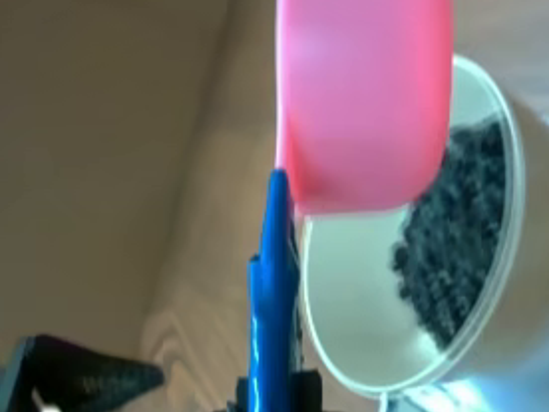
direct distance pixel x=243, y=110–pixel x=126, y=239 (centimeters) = 33.2
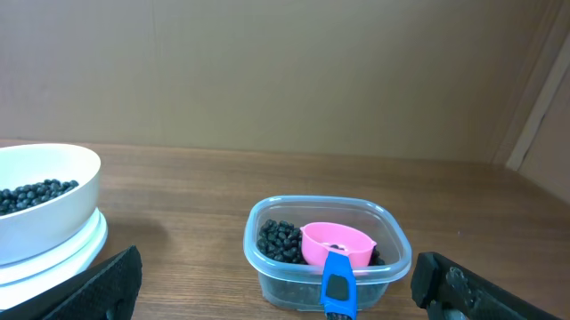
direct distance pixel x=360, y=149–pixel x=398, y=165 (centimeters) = 8.7
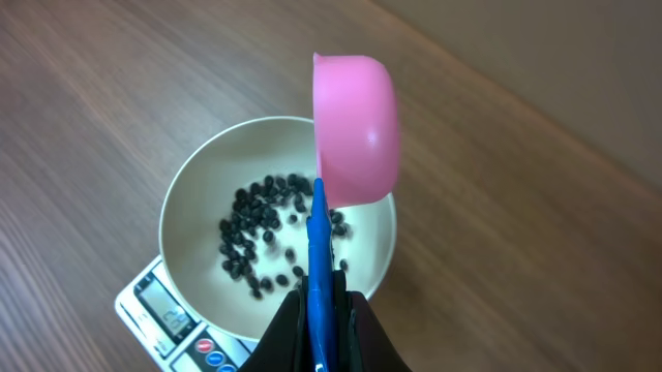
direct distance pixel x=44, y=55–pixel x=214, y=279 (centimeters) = 38.7
